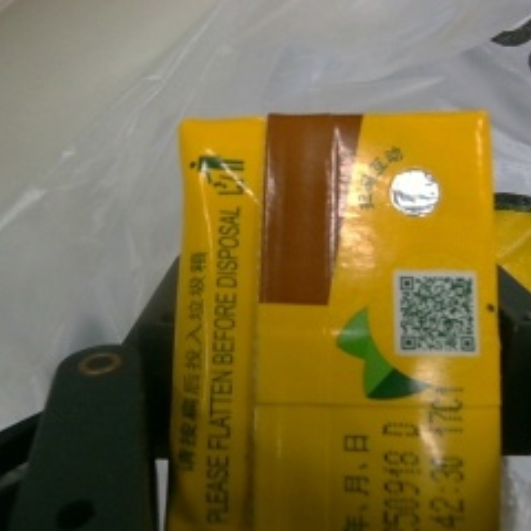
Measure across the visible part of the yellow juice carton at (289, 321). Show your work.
Actual size: about 4.7 cm
Opposite edges: (178, 321), (496, 321)
Size in pixels = 496 - 178 = 318 px
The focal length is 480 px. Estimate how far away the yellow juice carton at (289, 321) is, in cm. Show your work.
Distance from the camera = focal length * actual size / size in pixels = 480 * 4.7 / 318 = 7.1 cm
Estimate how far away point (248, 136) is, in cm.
7.6
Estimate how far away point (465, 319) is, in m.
0.070
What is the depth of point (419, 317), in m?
0.071
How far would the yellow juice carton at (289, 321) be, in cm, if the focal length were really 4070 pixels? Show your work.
Distance from the camera = focal length * actual size / size in pixels = 4070 * 4.7 / 318 = 60.2 cm
